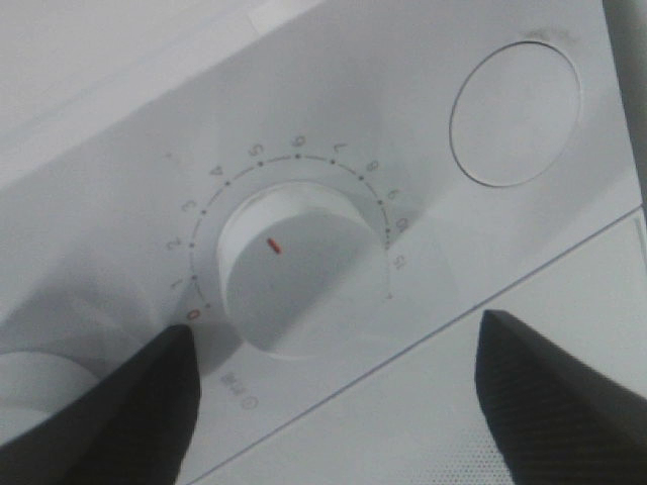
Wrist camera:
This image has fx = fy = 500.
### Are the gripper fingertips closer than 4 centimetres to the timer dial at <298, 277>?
Yes

